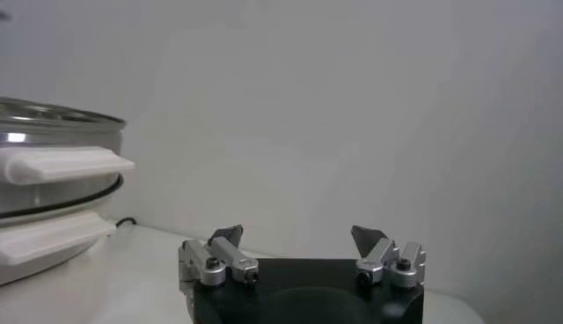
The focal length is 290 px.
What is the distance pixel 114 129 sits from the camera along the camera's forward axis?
285 mm

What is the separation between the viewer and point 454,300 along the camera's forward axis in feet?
1.618

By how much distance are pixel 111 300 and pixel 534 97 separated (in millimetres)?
675

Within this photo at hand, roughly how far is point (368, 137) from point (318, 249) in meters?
0.225

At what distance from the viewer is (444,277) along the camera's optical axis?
50.3 centimetres

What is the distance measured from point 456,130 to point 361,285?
425mm

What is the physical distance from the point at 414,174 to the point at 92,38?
67.1cm

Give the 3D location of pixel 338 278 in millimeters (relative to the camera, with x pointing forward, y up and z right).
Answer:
(148, -59, 28)

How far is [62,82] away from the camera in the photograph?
59.2 centimetres

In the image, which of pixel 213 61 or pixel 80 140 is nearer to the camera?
pixel 80 140

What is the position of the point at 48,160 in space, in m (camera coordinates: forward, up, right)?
(0.202, 0.002, -0.167)

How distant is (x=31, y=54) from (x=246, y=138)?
49.5cm

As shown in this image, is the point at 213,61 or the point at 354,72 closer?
the point at 354,72

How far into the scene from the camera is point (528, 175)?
0.460 metres

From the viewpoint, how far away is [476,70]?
1.498 feet

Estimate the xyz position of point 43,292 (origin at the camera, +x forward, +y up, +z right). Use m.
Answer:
(0.250, -0.113, -0.211)

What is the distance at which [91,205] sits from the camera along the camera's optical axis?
0.879ft

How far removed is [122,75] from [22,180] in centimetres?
44.7

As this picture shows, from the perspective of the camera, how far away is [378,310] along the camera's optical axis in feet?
0.411

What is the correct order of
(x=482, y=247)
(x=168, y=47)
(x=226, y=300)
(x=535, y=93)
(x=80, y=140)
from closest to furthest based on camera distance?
(x=226, y=300) → (x=80, y=140) → (x=535, y=93) → (x=482, y=247) → (x=168, y=47)

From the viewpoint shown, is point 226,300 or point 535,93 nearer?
point 226,300

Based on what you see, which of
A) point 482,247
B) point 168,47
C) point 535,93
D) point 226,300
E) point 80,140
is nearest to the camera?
point 226,300

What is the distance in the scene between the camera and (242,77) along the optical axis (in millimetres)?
534
